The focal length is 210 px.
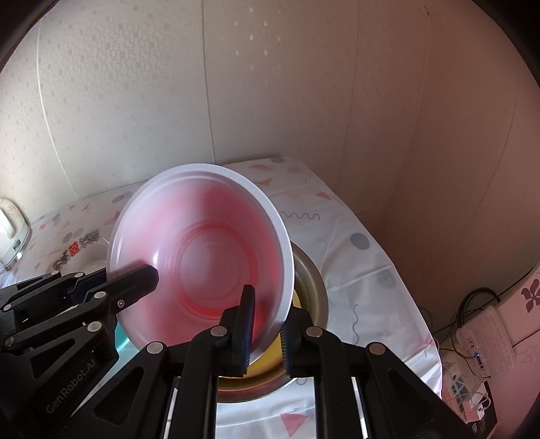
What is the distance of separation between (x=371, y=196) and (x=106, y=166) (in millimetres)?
878

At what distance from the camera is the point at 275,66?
33.6 centimetres

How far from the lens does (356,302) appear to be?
0.662 feet

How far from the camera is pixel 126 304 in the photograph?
0.092 metres

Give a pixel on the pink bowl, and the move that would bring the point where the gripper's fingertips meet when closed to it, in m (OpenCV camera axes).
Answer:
(209, 256), offset (-0.042, -0.018, 0.014)

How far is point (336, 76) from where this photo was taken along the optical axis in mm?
377

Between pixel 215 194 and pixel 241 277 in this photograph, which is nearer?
pixel 215 194

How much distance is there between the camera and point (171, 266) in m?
0.137

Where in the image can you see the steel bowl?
[311,287]

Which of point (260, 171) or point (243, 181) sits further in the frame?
point (260, 171)

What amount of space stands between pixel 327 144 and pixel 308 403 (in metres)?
0.567

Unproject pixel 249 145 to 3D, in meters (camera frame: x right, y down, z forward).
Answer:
(-0.039, -0.203, 0.456)

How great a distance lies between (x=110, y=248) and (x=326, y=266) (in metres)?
0.220

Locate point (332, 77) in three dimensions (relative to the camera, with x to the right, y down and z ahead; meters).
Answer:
(0.162, -0.375, 0.379)

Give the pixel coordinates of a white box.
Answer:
(486,341)

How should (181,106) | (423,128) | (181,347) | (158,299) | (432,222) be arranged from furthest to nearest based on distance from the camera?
(432,222)
(423,128)
(181,106)
(158,299)
(181,347)

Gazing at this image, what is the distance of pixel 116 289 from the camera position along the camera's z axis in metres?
0.089

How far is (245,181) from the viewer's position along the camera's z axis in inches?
4.02

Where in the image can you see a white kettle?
[10, 236]

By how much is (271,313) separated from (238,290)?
0.176 feet

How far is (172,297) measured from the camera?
0.439ft
